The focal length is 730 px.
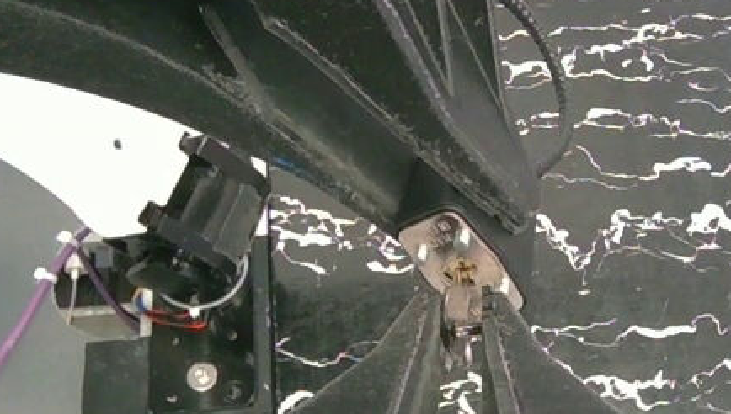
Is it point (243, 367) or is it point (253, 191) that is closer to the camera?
point (253, 191)

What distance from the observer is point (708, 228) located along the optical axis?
1.866ft

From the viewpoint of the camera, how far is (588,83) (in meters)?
0.631

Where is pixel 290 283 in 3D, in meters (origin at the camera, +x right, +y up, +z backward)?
(-0.053, -0.056, -0.550)

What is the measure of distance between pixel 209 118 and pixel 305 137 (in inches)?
0.70

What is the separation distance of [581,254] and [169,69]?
0.483 m

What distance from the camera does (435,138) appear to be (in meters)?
0.137

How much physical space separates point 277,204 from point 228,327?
103mm

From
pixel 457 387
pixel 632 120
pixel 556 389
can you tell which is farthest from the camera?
pixel 632 120

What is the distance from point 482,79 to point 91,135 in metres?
0.277

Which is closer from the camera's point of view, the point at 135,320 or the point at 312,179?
the point at 312,179

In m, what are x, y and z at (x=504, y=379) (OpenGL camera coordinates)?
(0.018, -0.023, -0.095)

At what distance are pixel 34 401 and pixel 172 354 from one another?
0.090m

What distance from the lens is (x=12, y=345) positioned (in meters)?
0.528

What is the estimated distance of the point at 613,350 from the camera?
1.721 feet

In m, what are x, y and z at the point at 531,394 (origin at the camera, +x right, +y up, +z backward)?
(0.021, -0.023, -0.088)

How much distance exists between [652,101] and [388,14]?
56.9cm

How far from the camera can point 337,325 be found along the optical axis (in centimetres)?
53.5

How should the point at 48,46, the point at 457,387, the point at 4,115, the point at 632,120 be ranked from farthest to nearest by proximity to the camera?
the point at 632,120, the point at 457,387, the point at 4,115, the point at 48,46

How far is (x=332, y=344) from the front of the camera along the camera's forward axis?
52.9 centimetres

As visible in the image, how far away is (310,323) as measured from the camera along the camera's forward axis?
537 millimetres

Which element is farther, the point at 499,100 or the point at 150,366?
the point at 150,366

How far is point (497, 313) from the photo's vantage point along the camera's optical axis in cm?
12.6
